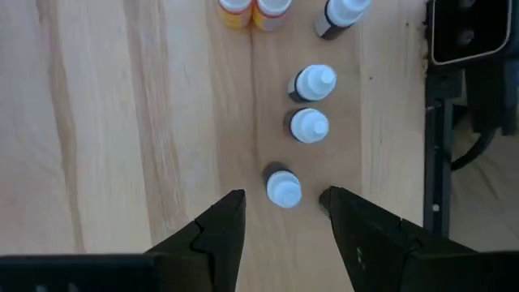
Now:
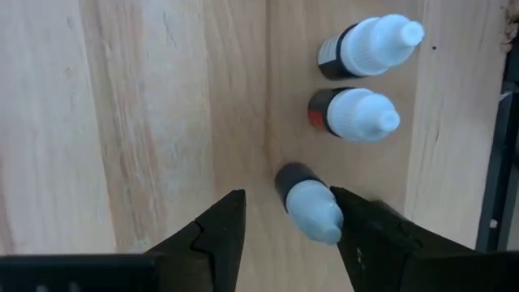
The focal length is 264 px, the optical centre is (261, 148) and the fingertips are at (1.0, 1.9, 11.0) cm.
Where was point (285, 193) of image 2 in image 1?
[266, 181]
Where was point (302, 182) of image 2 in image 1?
[276, 172]
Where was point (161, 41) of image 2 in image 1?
[182, 84]
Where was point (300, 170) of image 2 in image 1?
[278, 166]
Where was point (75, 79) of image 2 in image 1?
[125, 109]
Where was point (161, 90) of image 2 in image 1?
[182, 116]
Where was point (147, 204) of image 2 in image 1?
[171, 196]
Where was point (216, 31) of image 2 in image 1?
[218, 77]
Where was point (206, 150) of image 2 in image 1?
[213, 156]
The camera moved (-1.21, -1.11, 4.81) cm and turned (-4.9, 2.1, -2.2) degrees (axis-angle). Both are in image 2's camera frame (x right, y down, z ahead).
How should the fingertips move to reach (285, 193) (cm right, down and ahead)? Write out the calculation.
Same point in image 1: (266, 181)
Lens distortion: small
With the camera's turn undone = (266, 181) rotated by (4.9, -2.1, 2.2) degrees = (255, 158)
Parallax in y = 158 - 193 = -35 px
Pixels from centre = 158 - 148 = 10 px
Depth = (focal length · move down - pixels from centre · move ahead) / parallax = (264 · (-1.11) - 10 · 4.81) / (-35) = (-293.04 - 48.1) / (-35) = -341.14 / (-35) = 9.7 cm
Right of the camera = (x - centre x) · depth / focal length = (285 - 261) · 9.7 / 264 = 0.9 cm
Down from the camera = (y - centre y) · depth / focal length = (193 - 148) · 9.7 / 264 = 1.7 cm
From the fingertips = (right, down, depth) - fingertips = (0.9, 1.7, 9.7) - (1.0, 1.9, 11.0) = (-0.1, -0.2, -1.3) cm
Between the fingers? yes
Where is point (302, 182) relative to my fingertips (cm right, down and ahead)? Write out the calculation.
Same point in image 1: (276, 172)
Lens distortion: small
With the camera's turn undone = (276, 172) rotated by (4.9, -2.1, 2.2) degrees = (266, 150)
Parallax in x = 266 - 302 = -36 px
Pixels from centre = 266 - 261 = 5 px
Depth = (focal length · move right - pixels from centre · move ahead) / parallax = (264 · (-1.21) - 5 · 4.81) / (-36) = (-319.44 - 24.05) / (-36) = -343.49 / (-36) = 9.5 cm
Right of the camera = (x - centre x) · depth / focal length = (302 - 261) · 9.5 / 264 = 1.5 cm
Down from the camera = (y - centre y) · depth / focal length = (182 - 148) · 9.5 / 264 = 1.2 cm
From the fingertips = (right, down, depth) - fingertips = (1.5, 1.2, 9.5) - (1.0, 1.9, 11.0) = (0.5, -0.7, -1.5) cm
Between the fingers? maybe
